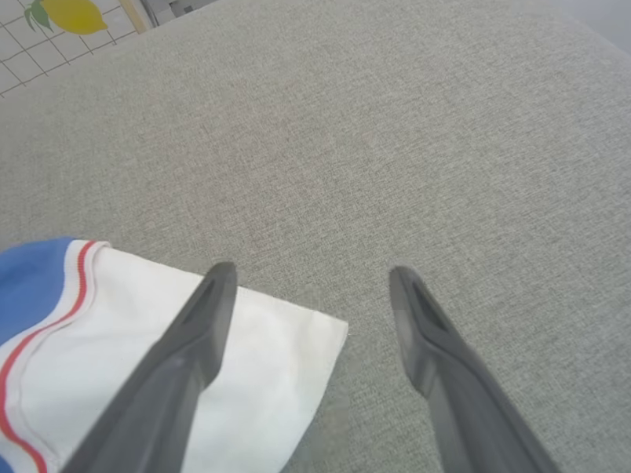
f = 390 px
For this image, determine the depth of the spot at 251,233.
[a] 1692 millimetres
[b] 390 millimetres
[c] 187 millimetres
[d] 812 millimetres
c
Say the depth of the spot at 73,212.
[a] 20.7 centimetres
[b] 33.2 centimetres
a
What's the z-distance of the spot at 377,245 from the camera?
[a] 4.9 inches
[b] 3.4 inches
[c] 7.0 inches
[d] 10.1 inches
c
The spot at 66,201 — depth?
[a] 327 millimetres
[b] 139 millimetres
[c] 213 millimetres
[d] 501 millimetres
c
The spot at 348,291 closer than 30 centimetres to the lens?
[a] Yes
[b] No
a
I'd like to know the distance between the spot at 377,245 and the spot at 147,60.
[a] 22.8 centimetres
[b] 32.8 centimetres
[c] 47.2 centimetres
a
